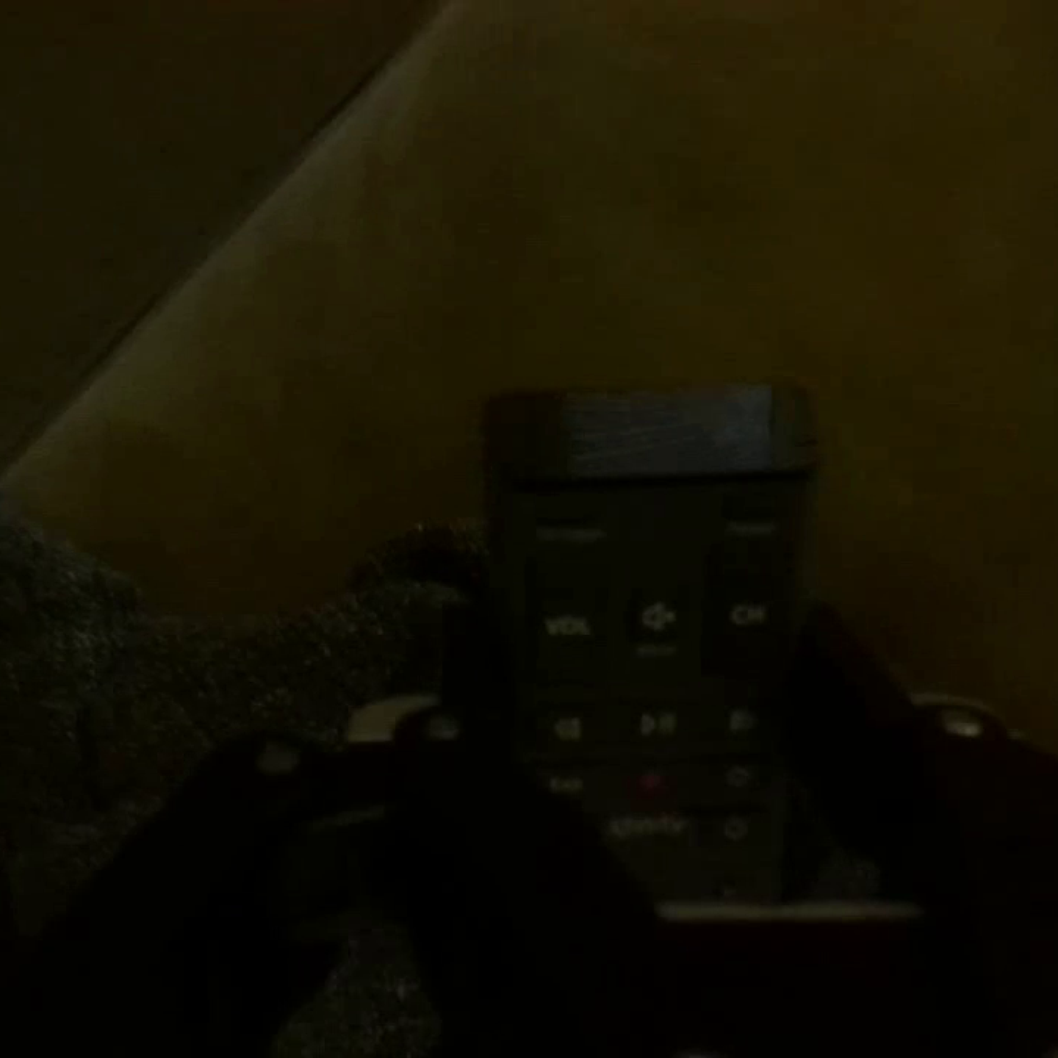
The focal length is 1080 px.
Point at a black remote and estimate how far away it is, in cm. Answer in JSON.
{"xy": [648, 482], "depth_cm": 14.9}
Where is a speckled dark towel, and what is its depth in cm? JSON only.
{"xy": [34, 700], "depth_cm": 39.6}
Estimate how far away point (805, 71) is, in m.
0.424
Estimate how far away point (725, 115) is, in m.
0.424
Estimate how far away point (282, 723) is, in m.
0.343
